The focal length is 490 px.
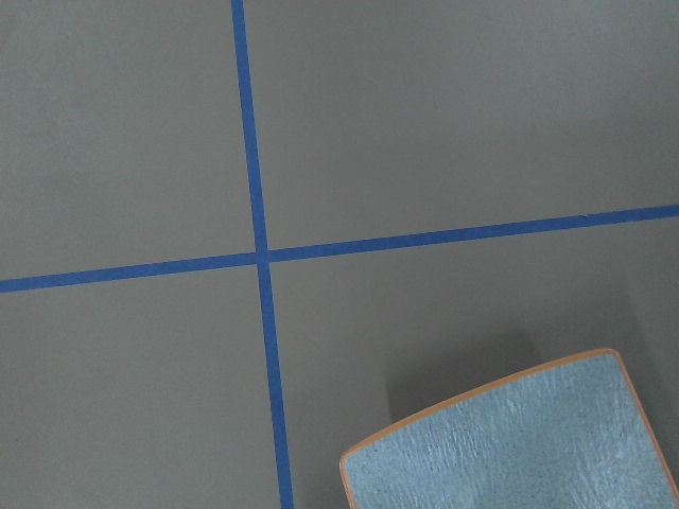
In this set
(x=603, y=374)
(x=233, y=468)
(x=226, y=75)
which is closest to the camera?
(x=603, y=374)

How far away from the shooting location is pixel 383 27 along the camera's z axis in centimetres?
42.5

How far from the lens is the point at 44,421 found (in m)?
0.39

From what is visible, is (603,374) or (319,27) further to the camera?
(319,27)

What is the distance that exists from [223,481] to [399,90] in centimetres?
35.0

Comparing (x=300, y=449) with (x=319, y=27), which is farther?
(x=319, y=27)

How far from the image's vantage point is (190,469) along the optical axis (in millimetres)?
386

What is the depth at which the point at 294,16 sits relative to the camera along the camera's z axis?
425 millimetres

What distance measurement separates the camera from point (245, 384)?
39.3cm

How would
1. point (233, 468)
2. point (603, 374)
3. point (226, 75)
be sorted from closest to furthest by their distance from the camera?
point (603, 374) → point (233, 468) → point (226, 75)

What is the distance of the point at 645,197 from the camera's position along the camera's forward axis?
412 mm

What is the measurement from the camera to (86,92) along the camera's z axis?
1.365ft

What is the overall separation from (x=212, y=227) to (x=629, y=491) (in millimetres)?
360

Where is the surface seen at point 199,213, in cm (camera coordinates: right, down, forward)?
(-11.5, -3.5, 40.7)

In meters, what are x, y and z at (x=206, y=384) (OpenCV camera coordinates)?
(-0.106, 0.102, 0.393)

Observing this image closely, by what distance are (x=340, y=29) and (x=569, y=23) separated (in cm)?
19.9

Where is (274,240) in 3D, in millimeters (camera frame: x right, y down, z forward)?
(-54, -14, 406)

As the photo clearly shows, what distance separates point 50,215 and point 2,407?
0.16m

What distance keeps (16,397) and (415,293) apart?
330 millimetres

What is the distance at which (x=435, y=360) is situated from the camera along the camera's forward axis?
0.40 m

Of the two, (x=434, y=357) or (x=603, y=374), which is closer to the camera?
(x=603, y=374)

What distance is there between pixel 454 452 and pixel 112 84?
0.40 meters

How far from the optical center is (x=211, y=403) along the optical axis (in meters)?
0.39
